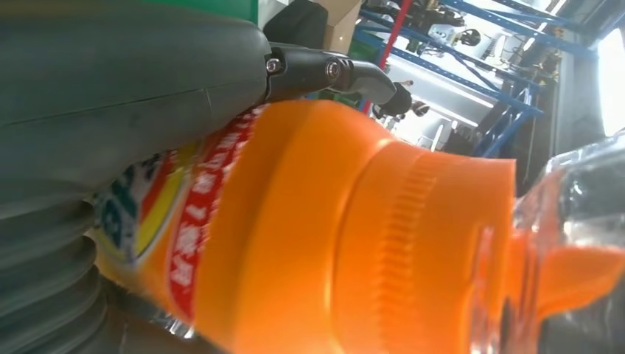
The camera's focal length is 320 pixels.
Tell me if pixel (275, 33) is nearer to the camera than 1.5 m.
Yes
